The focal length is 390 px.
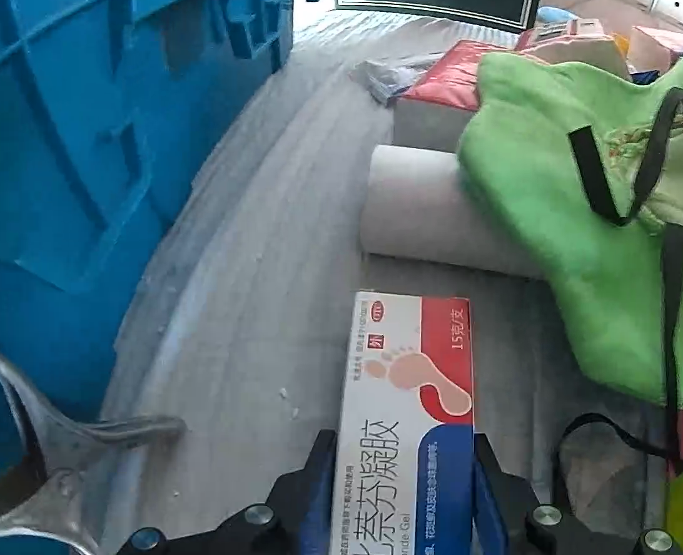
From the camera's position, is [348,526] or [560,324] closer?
[348,526]

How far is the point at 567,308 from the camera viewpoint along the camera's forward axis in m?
0.097

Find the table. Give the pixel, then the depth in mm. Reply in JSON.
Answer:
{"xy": [249, 328], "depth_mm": 147}

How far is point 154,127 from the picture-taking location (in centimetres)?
15.3

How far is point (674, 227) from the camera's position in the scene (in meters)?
0.095

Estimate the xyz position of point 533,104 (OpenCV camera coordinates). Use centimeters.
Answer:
(7.4, -7.5, 13.3)

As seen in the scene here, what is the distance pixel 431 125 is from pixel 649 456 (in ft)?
0.566

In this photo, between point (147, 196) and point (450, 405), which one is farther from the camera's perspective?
point (147, 196)

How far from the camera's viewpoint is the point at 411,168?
0.138m

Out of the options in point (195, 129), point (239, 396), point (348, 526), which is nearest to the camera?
point (348, 526)

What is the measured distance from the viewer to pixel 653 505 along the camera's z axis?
0.284 ft

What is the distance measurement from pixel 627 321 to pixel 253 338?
0.130 metres

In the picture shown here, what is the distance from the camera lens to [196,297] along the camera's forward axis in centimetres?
16.0

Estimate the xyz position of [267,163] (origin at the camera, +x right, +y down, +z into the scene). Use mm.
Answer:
(-43, -66, 213)

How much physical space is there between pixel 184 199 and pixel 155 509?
0.155m

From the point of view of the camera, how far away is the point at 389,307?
123mm

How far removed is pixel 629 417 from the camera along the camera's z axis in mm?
109

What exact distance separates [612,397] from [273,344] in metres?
0.133

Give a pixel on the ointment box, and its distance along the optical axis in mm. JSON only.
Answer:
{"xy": [405, 484], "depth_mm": 91}
